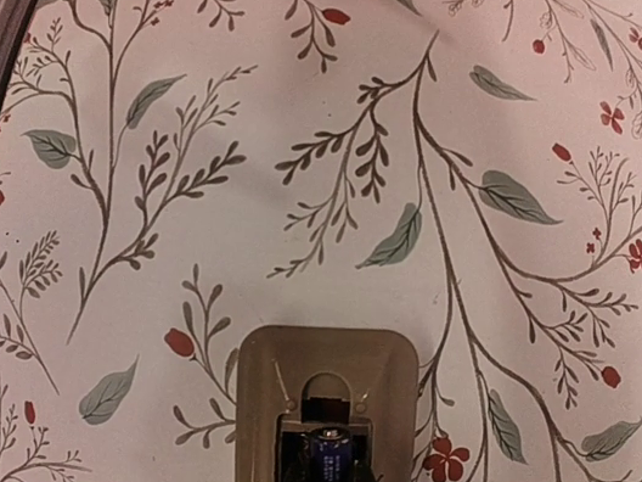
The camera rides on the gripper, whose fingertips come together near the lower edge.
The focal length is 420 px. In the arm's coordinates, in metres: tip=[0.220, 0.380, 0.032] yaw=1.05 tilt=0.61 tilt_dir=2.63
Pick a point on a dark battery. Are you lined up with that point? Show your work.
Dark battery: pixel (331, 449)
Spot straight below the gripper: (329, 476)
Offset right in the image ~ 0.001 m
Offset up in the image ~ 0.009 m
Image right, in the arm's axes = (cos(yaw), sin(yaw)) = (cos(1.05), sin(1.05)) = (0.498, 0.867)
Image up, in the arm's axes = (-sin(yaw), cos(yaw)) = (-0.867, 0.498)
Move = offset right * image right + offset up * image up = 0.001 * (0.498, 0.867) + 0.009 * (-0.867, 0.498) = (-0.007, 0.005) m
New position = tip + move = (0.220, 0.380) + (-0.007, 0.005) = (0.213, 0.385) m
Length of the move = sqrt((-0.007)**2 + 0.005**2) = 0.009 m
Lined up (within 0.02 m)? 0.009 < 0.02, so yes
